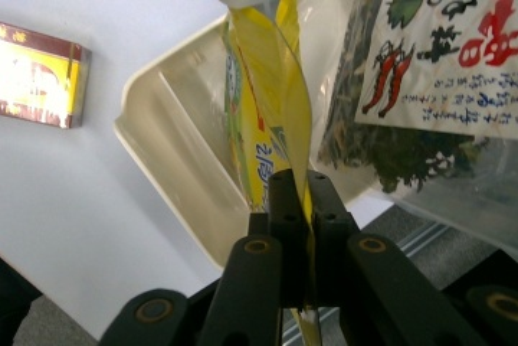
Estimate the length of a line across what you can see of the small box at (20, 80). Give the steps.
Real span ≈ 5.7 cm
Endpoints: (13, 115), (31, 31)
Span in pixels = √((31 − 13)² + (115 − 31)²) = 86 px
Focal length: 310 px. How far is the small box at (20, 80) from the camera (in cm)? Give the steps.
Distance = focal length × real span / span in pixels = 310 × 5.7 / 86 = 20.5 cm
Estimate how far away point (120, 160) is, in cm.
25.6
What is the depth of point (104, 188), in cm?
25.7
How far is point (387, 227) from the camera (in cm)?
111.8
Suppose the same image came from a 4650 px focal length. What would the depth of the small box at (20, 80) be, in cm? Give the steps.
Distance = focal length × real span / span in pixels = 4650 × 5.7 / 86 = 308.2 cm
